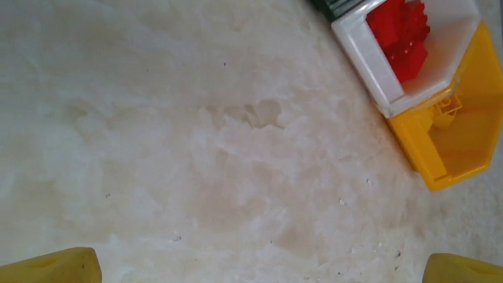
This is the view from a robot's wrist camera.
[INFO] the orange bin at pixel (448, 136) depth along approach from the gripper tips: 32.9 centimeters
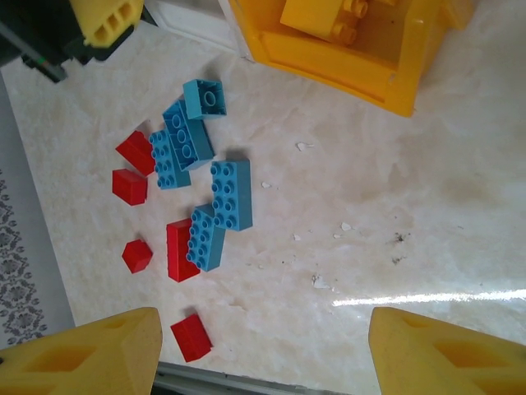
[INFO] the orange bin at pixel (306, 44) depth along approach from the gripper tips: 15.0 centimeters
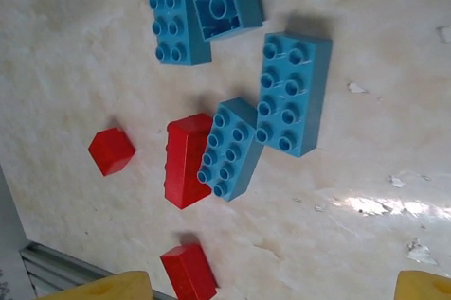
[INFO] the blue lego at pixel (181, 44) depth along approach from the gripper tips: 17.5 centimeters
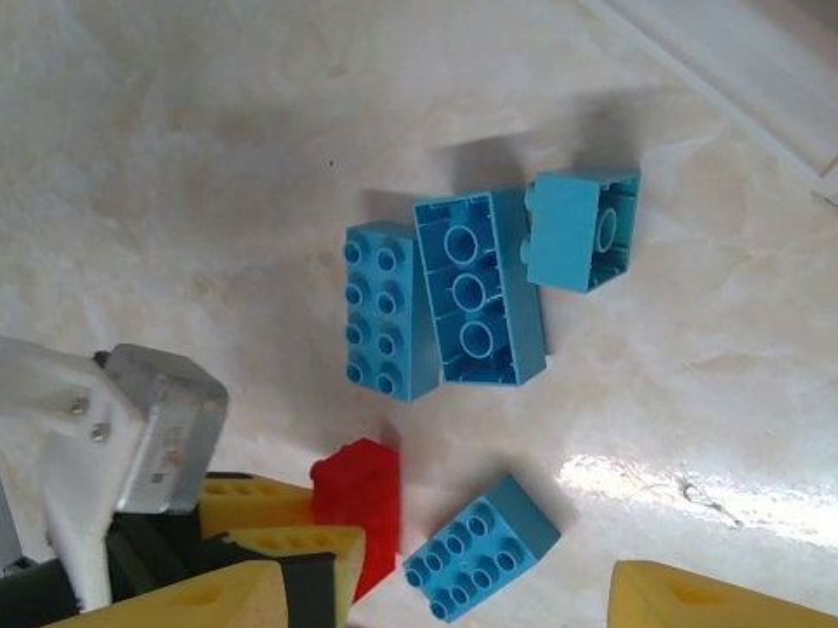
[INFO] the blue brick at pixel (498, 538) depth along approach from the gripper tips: 12.6 centimeters
